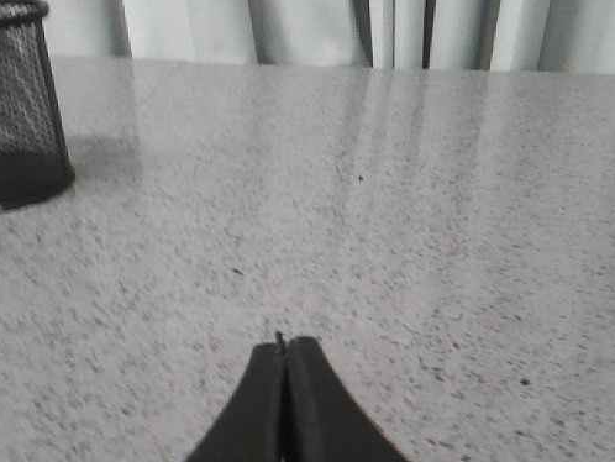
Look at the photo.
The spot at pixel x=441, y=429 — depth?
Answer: 7.8 in
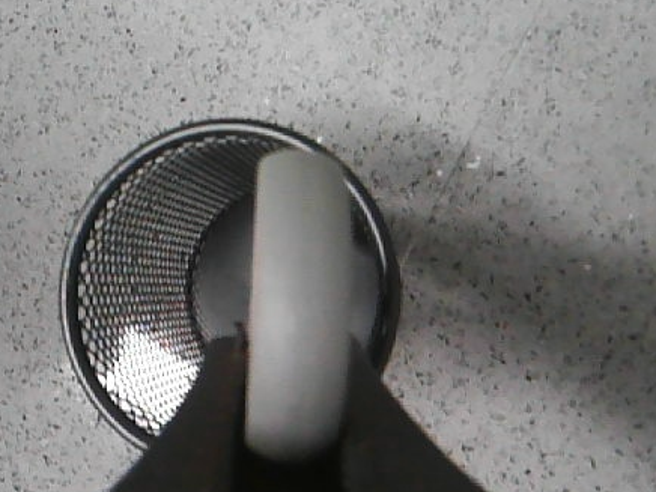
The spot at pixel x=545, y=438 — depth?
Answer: 10.6 in
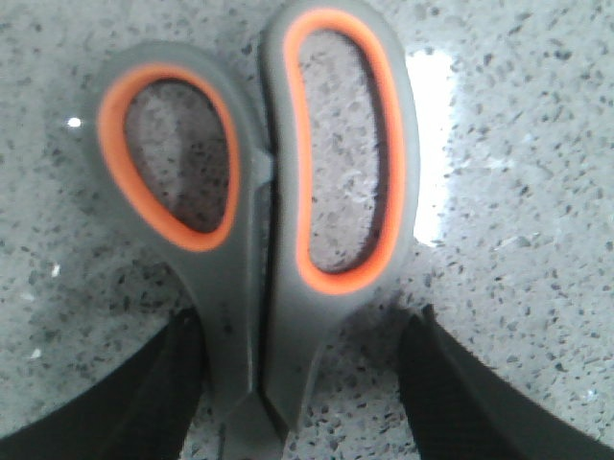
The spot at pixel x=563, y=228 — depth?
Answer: 4.8 in
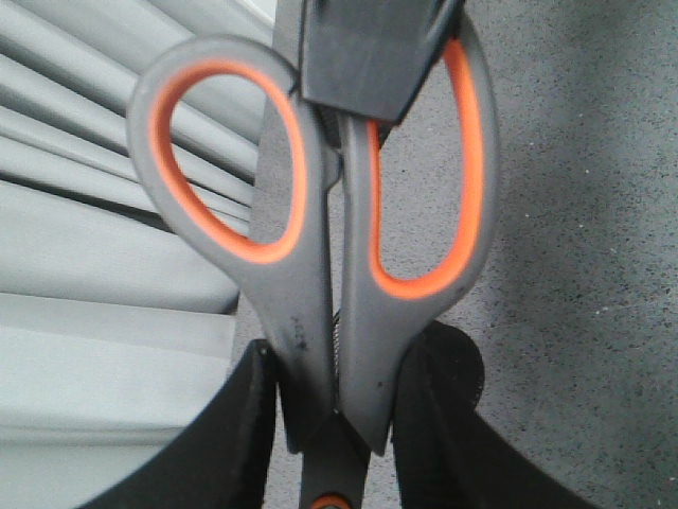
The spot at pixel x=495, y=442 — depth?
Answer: 3.0 in
